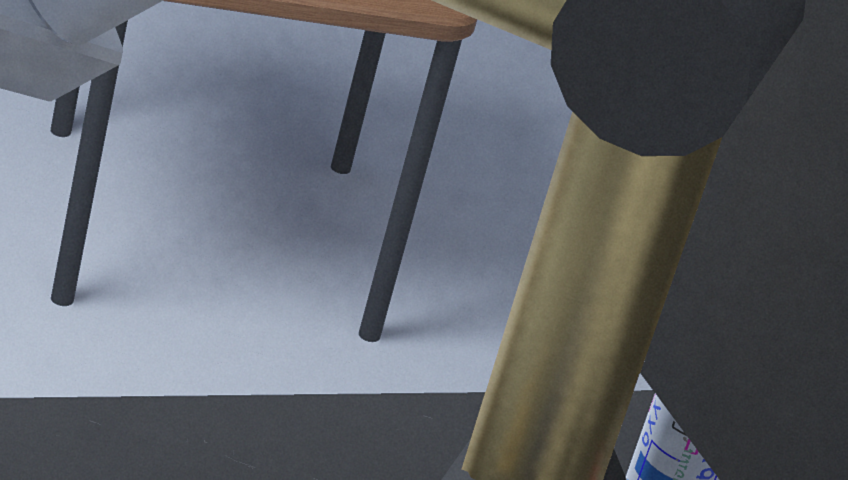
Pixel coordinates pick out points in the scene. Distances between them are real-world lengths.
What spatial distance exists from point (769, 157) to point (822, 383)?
12.1cm

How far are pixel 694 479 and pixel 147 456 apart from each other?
32.4 cm

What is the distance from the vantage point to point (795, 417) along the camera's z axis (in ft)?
4.323

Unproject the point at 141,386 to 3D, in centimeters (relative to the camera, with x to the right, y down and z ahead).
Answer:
(-32.8, 17.0, 298.6)

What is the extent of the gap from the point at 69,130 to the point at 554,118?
29.29 inches

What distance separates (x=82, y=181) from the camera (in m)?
2.984

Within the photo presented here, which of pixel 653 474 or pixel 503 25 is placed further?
pixel 653 474

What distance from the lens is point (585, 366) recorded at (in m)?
1.229

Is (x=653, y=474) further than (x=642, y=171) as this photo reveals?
Yes

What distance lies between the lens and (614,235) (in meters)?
1.188

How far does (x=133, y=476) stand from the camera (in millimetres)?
1510

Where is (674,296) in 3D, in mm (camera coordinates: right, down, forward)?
(138, 31, 1414)

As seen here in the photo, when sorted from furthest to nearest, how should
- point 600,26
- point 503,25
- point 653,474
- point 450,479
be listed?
1. point 653,474
2. point 450,479
3. point 503,25
4. point 600,26

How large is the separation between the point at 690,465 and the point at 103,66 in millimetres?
415

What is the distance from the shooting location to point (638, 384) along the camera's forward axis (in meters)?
3.224

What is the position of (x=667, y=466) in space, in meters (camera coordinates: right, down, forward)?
(0.143, 0.133, 1.507)

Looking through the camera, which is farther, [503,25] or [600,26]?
[503,25]

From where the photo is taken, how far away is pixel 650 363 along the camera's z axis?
1.439 m

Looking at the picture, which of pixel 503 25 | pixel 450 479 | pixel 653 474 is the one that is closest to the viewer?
pixel 503 25

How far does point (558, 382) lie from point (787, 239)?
161 mm

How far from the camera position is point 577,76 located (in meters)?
1.142

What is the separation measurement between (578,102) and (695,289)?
0.900 feet

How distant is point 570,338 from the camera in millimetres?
1222
